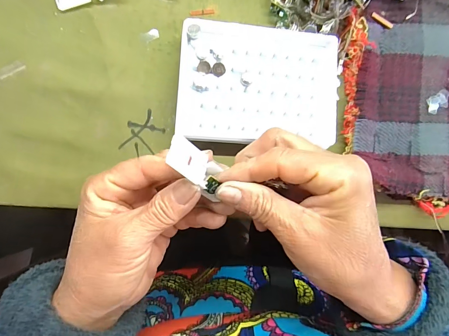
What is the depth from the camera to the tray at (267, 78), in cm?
25.7
